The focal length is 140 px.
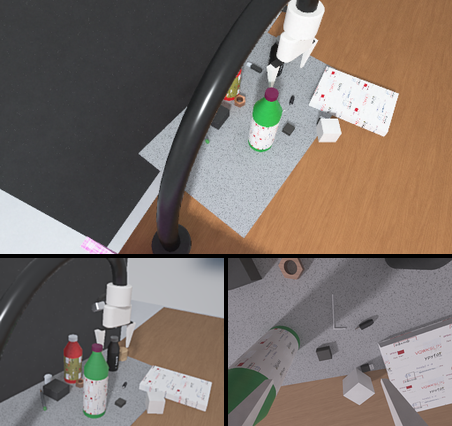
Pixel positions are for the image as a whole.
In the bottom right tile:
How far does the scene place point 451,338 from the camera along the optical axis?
27.6 centimetres

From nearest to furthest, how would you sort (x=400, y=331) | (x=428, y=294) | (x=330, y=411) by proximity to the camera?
(x=428, y=294), (x=400, y=331), (x=330, y=411)

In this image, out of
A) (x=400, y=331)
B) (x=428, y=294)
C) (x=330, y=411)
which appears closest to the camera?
(x=428, y=294)

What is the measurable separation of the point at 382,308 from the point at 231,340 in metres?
0.313

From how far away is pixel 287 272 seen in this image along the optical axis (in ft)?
0.754

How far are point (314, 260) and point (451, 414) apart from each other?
0.544 m

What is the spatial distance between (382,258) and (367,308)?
0.083 m

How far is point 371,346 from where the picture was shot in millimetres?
307

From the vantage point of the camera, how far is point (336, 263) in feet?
0.764

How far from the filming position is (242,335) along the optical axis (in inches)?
11.43

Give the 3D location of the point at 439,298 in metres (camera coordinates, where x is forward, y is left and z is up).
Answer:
(0.261, -0.182, 0.079)

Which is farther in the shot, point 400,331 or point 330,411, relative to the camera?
point 330,411

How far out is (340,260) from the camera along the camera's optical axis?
231 mm

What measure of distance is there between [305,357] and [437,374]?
295 mm

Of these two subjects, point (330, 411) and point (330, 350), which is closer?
point (330, 350)

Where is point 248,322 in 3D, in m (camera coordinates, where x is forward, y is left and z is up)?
(0.278, 0.179, 0.037)

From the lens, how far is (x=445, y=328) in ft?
0.870

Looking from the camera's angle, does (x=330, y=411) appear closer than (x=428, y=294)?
No

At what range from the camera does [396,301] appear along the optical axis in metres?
0.263

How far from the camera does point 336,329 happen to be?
28.7 cm

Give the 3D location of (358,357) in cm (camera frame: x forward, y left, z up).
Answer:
(32.0, -4.1, -3.5)

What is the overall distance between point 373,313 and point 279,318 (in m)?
0.183

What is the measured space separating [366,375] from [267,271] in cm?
29.1
